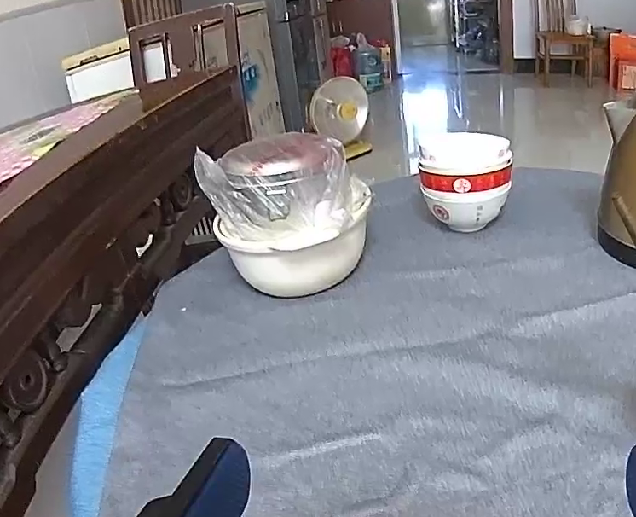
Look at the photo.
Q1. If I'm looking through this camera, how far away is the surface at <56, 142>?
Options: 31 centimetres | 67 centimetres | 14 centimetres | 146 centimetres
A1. 67 centimetres

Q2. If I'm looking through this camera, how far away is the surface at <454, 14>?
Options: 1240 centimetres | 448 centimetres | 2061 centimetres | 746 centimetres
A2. 448 centimetres

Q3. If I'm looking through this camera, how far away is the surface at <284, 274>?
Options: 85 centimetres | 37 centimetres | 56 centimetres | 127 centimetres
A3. 56 centimetres

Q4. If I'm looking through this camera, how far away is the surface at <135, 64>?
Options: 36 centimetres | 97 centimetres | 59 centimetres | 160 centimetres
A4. 160 centimetres

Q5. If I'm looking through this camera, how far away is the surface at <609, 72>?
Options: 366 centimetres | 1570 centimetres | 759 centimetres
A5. 366 centimetres

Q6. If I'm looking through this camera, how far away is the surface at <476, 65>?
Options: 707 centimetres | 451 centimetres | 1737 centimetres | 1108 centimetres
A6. 451 centimetres

